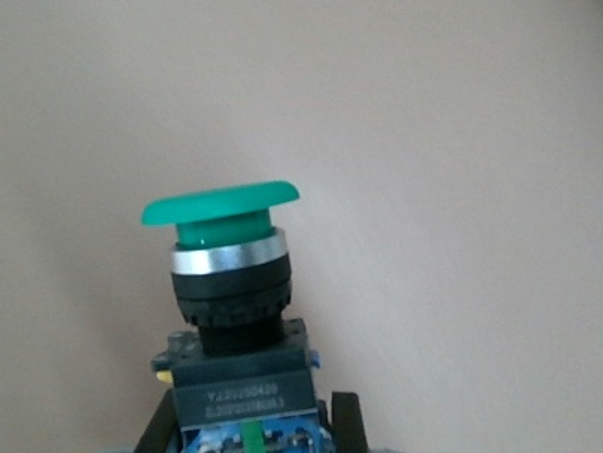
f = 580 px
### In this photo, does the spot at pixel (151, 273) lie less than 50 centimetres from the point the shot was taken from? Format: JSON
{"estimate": true}

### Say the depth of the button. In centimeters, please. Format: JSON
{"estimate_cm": 13.4}

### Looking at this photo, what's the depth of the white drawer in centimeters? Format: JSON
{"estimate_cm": null}

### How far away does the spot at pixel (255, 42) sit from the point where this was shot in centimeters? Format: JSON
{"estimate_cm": 31.0}

